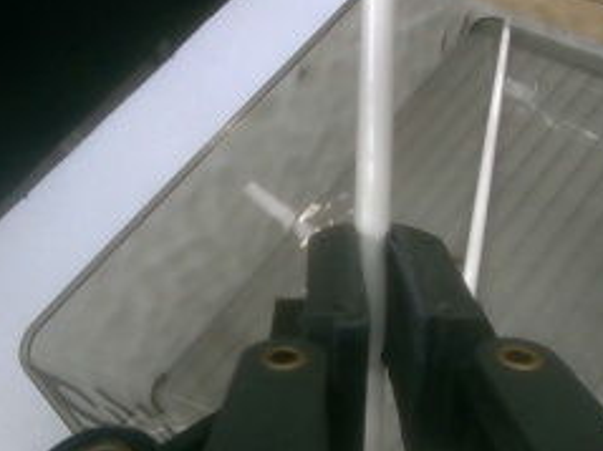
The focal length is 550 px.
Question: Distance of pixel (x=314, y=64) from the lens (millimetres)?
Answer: It's 217 mm away.

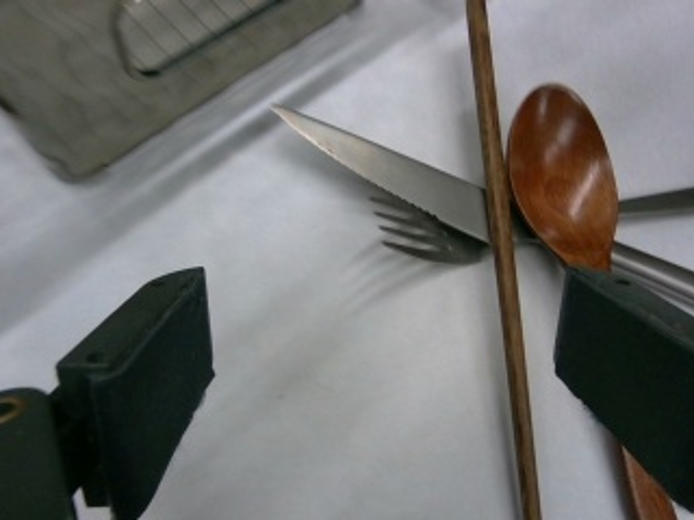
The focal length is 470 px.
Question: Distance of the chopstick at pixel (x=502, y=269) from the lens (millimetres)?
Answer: It's 168 mm away.

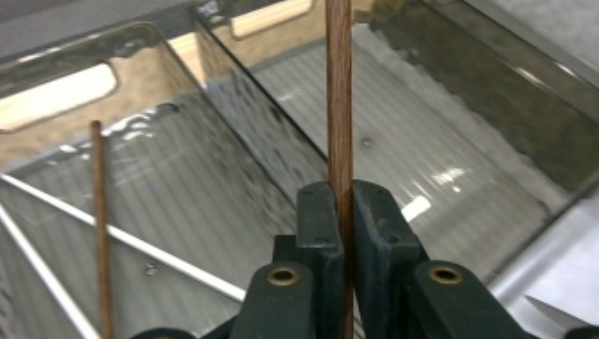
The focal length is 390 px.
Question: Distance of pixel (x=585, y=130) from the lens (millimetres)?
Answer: It's 233 mm away.

